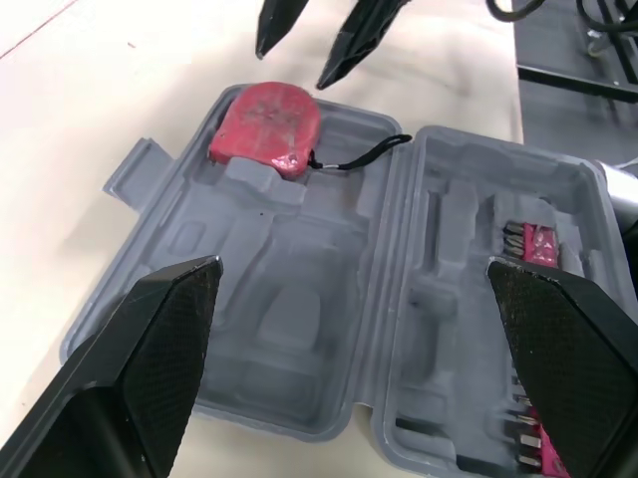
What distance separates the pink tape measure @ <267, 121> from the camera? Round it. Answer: 0.24 meters
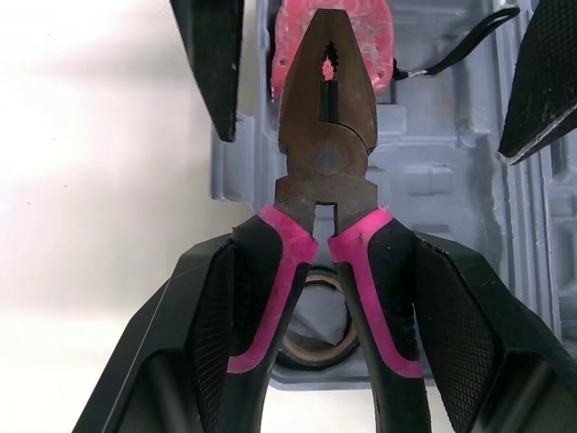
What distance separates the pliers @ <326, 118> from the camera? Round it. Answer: 0.10 meters
